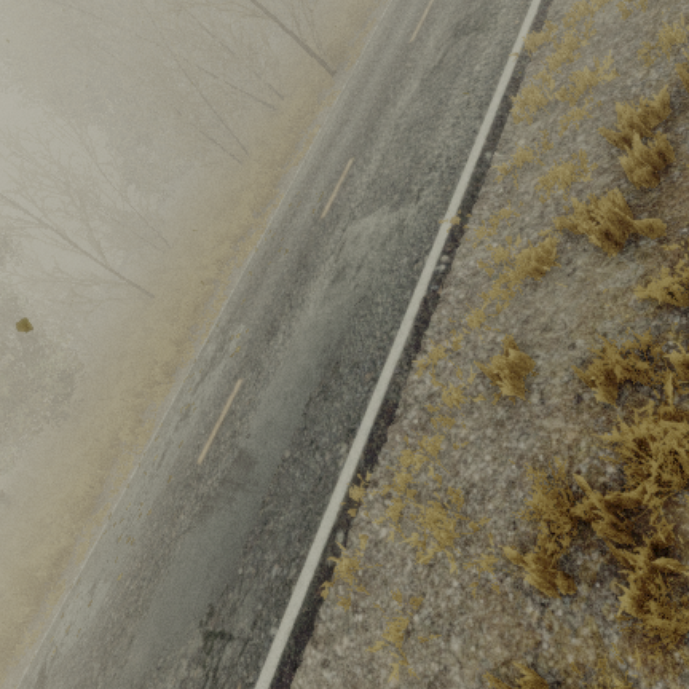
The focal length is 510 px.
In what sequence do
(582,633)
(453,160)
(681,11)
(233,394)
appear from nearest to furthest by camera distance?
(582,633) < (681,11) < (453,160) < (233,394)

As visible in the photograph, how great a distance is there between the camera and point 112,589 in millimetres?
8158

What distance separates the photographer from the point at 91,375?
918 inches

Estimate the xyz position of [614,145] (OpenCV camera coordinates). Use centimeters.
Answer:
(257, -190, 493)

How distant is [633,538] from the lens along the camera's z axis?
10.5ft

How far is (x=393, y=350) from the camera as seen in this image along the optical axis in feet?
19.2

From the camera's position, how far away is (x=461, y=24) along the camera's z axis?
9.43m

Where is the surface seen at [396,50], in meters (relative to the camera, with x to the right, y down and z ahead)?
(1.20, -6.92, 11.87)

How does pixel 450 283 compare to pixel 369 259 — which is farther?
pixel 369 259

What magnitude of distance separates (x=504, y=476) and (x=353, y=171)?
23.6ft

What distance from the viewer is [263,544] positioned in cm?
570

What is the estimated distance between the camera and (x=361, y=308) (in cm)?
679

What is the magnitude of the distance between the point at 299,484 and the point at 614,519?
343cm

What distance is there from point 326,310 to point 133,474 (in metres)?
6.35

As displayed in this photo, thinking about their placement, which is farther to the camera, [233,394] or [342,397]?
[233,394]

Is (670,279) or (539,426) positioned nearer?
(670,279)

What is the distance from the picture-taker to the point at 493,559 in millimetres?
3752

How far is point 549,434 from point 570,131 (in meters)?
3.64

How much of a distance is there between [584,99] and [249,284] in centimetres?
750

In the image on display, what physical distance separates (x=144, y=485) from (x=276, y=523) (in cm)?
508

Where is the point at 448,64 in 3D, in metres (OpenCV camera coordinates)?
(1.81, -4.91, 8.89)

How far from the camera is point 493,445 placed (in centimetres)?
432

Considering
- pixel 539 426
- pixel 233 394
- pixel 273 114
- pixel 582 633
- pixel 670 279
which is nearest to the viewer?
pixel 582 633
